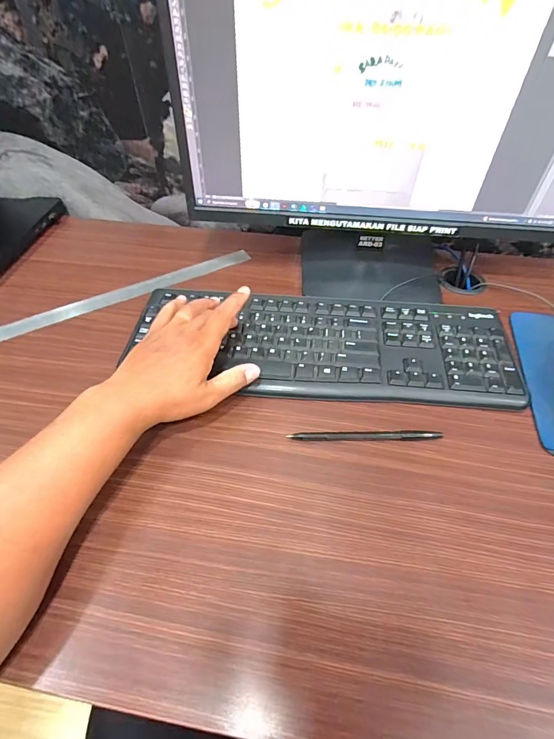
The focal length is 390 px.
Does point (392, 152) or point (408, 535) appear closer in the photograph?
point (408, 535)

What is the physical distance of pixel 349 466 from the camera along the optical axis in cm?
36.4

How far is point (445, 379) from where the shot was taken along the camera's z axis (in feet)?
1.34

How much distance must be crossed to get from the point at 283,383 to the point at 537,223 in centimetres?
38.1

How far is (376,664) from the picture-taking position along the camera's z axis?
0.27m

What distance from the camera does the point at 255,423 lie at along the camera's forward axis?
1.295 ft

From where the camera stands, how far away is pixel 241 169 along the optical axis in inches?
18.31

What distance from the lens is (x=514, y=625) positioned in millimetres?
281

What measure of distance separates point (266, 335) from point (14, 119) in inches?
21.15

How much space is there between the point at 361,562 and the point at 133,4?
663 millimetres

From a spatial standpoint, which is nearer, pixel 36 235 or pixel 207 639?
pixel 207 639

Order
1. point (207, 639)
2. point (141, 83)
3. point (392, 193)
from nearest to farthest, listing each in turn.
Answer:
point (207, 639) → point (392, 193) → point (141, 83)

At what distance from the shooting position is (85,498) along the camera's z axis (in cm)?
30.0

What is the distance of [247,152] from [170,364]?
0.907ft

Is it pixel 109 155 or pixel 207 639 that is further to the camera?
pixel 109 155

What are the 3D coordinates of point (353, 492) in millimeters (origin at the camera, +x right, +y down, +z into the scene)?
(69, 111, 347)

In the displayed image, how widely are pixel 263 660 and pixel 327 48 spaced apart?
1.739 feet

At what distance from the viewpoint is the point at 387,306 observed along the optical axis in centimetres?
48.0

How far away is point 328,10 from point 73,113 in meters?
0.41

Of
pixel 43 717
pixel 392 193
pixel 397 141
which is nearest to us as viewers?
pixel 397 141

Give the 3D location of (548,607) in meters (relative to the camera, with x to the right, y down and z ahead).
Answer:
(0.203, 0.179, 0.289)

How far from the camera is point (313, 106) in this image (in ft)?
1.36

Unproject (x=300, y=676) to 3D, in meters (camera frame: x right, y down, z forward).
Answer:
(0.016, 0.209, 0.263)
